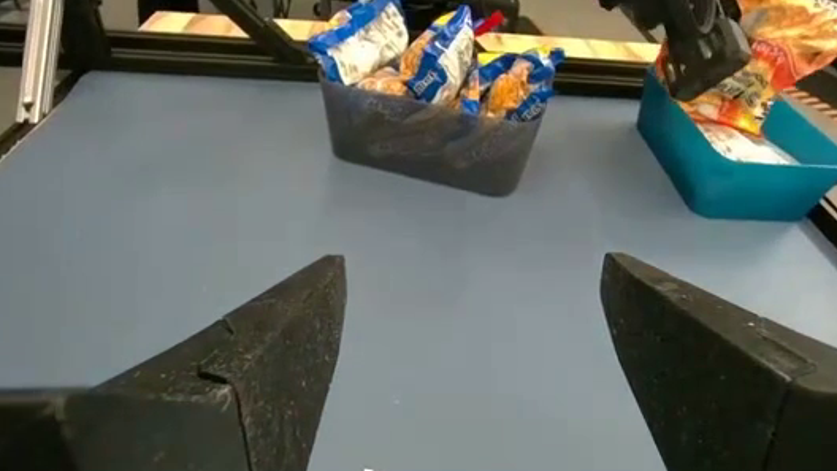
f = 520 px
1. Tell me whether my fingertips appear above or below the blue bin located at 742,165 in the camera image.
In the camera image, the fingertips are below the blue bin located at 742,165.
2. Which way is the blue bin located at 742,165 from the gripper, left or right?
Right, as far as I can tell.
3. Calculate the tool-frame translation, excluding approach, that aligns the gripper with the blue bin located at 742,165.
Move the gripper 9.3 in right and 2.7 in down.
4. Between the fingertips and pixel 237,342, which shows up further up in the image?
The fingertips are further up in the image.
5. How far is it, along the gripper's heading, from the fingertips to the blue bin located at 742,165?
11.9 in ahead.
